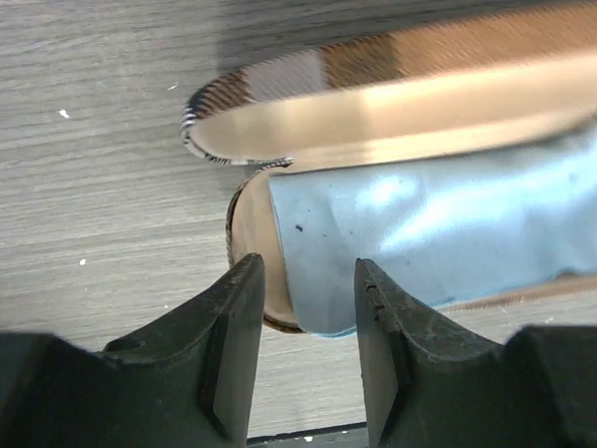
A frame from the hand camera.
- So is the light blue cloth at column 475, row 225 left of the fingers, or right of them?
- Right.
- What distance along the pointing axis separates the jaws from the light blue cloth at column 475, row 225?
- 1.4 centimetres.
